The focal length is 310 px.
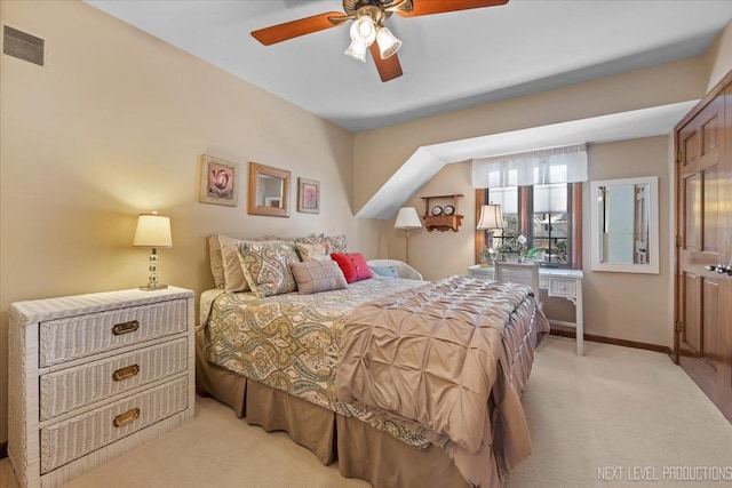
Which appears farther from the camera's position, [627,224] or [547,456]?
[627,224]

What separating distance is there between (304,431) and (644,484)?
1739 mm

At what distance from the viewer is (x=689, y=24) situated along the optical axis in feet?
6.54

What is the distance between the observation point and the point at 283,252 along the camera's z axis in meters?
2.50

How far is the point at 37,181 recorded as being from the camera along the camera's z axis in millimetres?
1748

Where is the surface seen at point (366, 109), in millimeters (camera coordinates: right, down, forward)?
(6, -1496, 3387)

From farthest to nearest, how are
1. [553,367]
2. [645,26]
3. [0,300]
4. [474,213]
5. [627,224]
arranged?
1. [474,213]
2. [627,224]
3. [553,367]
4. [645,26]
5. [0,300]

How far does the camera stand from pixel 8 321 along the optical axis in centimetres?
166

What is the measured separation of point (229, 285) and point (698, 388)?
3.75m

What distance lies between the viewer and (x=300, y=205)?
3.44 metres

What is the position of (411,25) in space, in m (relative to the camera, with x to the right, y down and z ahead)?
(0.30, -1.44, 2.02)

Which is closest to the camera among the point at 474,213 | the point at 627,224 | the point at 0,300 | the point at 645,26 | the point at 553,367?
the point at 0,300

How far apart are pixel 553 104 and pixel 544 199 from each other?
4.36 ft

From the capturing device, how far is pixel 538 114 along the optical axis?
115 inches

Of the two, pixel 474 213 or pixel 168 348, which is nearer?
pixel 168 348

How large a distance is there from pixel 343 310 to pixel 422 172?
3037 mm

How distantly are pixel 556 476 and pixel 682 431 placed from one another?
1047 millimetres

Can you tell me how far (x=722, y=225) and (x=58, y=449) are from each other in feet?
13.4

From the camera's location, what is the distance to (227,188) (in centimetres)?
271

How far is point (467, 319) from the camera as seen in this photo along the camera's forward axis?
1.39m

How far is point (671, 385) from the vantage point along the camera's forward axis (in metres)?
2.46

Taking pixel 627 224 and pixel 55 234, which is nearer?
pixel 55 234

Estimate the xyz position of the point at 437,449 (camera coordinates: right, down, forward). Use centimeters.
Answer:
(30, 88, 130)
